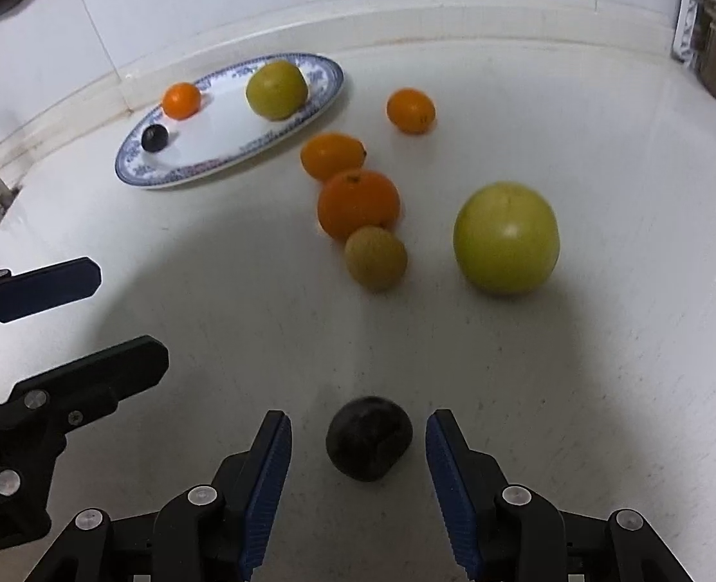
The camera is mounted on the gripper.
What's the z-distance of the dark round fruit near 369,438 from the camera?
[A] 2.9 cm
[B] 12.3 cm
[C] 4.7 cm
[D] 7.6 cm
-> B
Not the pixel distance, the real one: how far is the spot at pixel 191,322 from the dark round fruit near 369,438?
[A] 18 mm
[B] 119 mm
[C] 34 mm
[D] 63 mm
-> B
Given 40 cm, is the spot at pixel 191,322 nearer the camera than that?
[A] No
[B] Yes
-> B
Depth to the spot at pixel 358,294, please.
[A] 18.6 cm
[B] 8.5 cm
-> A
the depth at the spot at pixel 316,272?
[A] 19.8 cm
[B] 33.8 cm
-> A
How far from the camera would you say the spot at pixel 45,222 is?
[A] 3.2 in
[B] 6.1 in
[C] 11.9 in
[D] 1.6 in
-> C
